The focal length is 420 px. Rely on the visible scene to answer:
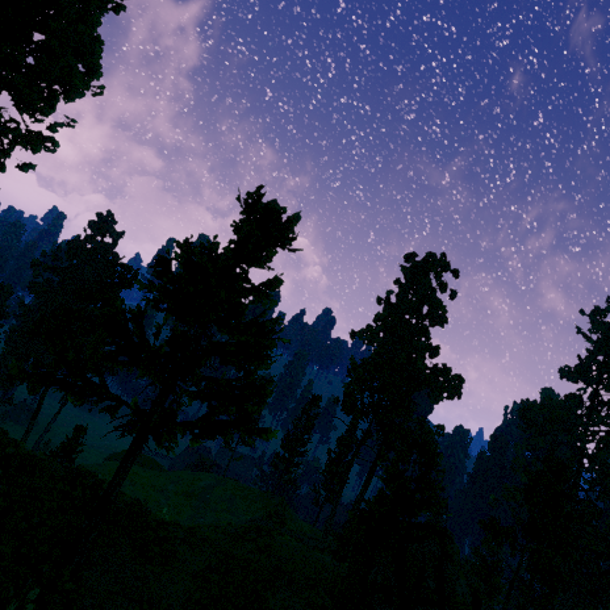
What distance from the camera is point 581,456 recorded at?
6577cm

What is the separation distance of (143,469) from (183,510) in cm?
1239

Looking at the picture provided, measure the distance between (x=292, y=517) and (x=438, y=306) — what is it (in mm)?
37838

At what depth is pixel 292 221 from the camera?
13107mm

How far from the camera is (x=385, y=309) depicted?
57546 millimetres

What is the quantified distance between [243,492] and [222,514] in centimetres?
700

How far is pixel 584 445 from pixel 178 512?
6160 cm

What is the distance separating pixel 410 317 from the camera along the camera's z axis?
53.4m

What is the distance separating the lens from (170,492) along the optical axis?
208ft

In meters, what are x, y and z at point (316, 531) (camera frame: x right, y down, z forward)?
(1.90, 33.03, 64.56)

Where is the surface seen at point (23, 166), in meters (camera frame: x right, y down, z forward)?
(-14.13, -7.06, 21.72)

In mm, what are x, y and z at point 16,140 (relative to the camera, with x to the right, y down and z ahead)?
(-13267, -7693, 19851)

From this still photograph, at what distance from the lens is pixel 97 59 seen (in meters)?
20.3

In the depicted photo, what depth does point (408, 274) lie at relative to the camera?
5557 cm

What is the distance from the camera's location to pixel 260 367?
527 inches

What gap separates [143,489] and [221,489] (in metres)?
10.5

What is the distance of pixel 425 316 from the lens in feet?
194

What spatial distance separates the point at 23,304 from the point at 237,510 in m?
48.2
